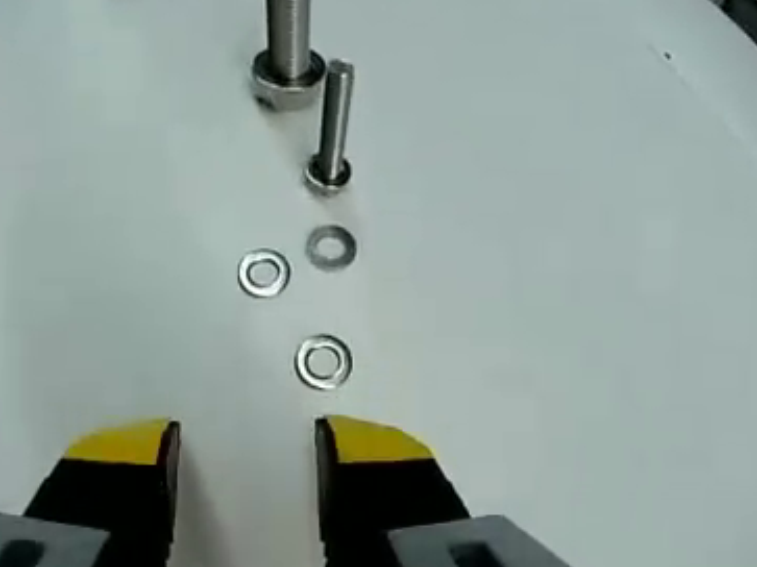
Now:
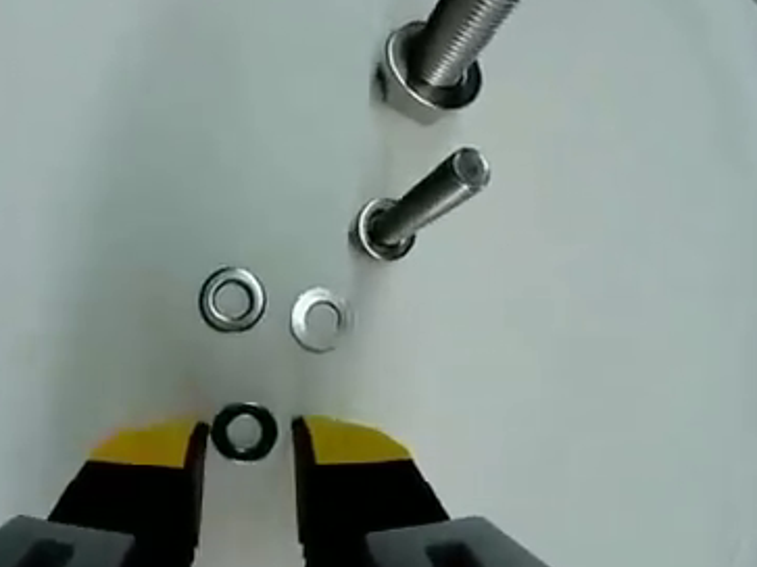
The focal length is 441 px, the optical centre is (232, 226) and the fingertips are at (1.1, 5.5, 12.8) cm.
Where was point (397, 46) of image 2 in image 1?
[260, 72]
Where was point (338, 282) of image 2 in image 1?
[321, 221]
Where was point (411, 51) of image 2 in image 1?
[270, 68]
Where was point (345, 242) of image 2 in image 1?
[306, 196]
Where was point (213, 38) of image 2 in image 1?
[136, 137]
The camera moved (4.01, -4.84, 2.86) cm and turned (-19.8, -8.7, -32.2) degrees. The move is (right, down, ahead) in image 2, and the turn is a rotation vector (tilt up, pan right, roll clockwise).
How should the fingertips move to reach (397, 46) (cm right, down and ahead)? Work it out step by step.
Match in image 1: (260, 72)
Lens distortion: too large to triangulate
Depth ≈ 13.6 cm
Right of the camera ≈ 5.7 cm
Down from the camera ≈ -6.2 cm
From the fingertips = (right, down, depth) - fingertips = (5.7, -6.2, 13.6) - (1.1, 5.5, 12.8) = (4.6, -11.7, 0.8) cm
Between the fingers? no
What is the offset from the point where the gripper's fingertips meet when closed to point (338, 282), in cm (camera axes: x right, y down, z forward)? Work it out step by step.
Match in image 1: (321, 221)
Lens distortion: small
Without the rotation = (321, 221) rotated by (19.8, 8.7, 32.2) degrees = (428, 141)
Parallax in y = 141 - 282 = -141 px
Pixels from centre = 141 - 226 = -85 px
Depth = (focal length × move down - pixels from centre × move ahead) / parallax = (441 × (-4.84) - (-85) × 2.86) / (-141) = (-2134.44 - (-243.1)) / (-141) = -1891.34 / (-141) = 13.4 cm
Right of the camera = (x - centre x) × depth / focal length = (338 - 232) × 13.4 / 441 = 3.2 cm
Down from the camera = (y - centre y) × depth / focal length = (282 - 226) × 13.4 / 441 = 1.7 cm
From the fingertips = (right, down, depth) - fingertips = (3.2, 1.7, 13.4) - (1.1, 5.5, 12.8) = (2.1, -3.8, 0.6) cm
Between the fingers? no
